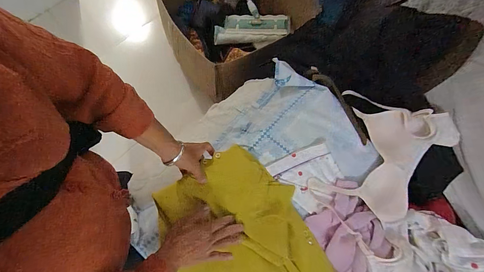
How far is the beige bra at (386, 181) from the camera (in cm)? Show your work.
Edges: (447, 113), (380, 221)
True size ~ 29.4 cm
Size in the image = sqrt((447 - 380)**2 + (221 - 113)**2) = 127 px
Focal length ~ 240 px
Depth = focal length * true size / size in the image = 240 * 29.4 / 127 = 55.6 cm
